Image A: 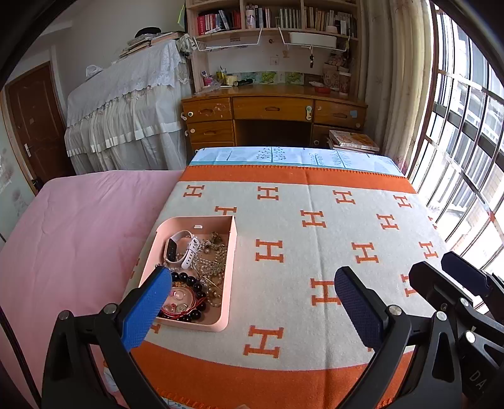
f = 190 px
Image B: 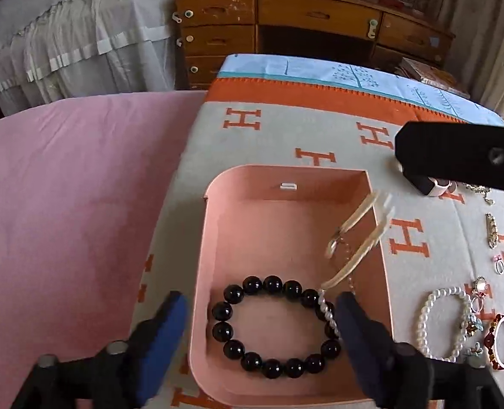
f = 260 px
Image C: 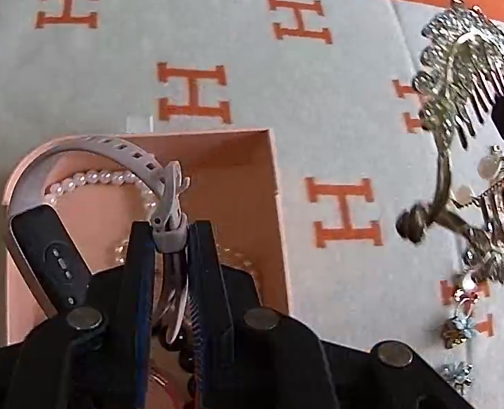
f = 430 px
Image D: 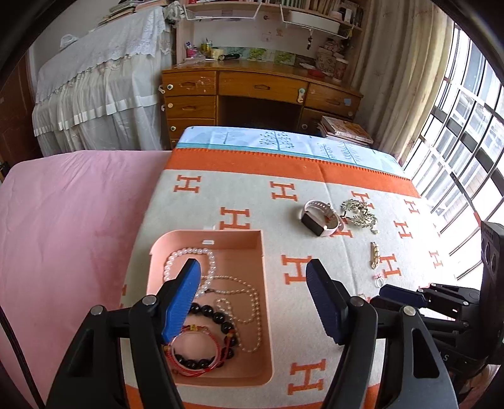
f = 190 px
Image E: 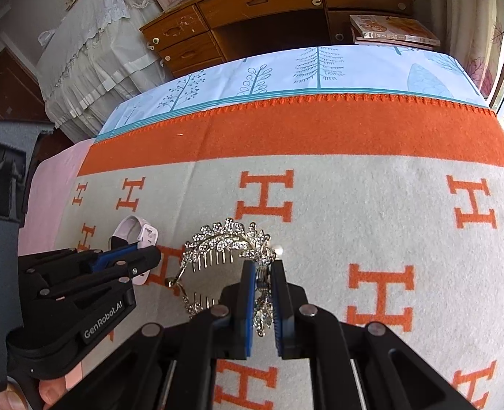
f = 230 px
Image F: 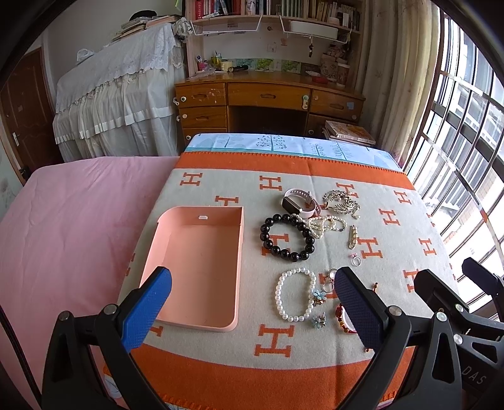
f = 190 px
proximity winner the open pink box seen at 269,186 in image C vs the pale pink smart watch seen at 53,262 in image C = The pale pink smart watch
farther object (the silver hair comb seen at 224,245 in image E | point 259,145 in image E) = Point 259,145 in image E
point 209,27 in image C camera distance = 28.4 cm
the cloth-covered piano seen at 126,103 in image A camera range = 103.2 cm
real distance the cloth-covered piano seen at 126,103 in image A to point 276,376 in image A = 162.0 cm
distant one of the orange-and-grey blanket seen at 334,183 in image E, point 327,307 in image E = The orange-and-grey blanket seen at 334,183 in image E
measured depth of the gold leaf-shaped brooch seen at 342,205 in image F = 36.2 cm
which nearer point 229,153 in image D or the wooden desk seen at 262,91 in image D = Point 229,153 in image D
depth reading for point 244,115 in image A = 109.2 cm
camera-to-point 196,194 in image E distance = 20.2 cm
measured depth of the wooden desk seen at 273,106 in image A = 102.2 cm
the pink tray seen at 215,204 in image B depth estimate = 21.5 cm
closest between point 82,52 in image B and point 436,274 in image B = Point 436,274 in image B
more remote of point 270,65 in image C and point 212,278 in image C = Point 270,65 in image C
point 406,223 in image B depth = 23.4 cm
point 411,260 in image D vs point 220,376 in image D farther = Point 411,260 in image D
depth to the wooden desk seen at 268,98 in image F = 98.5 cm
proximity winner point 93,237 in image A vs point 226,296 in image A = Point 226,296 in image A
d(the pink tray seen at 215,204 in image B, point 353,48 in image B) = 109.2 cm
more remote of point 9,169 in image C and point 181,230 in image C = Point 9,169 in image C
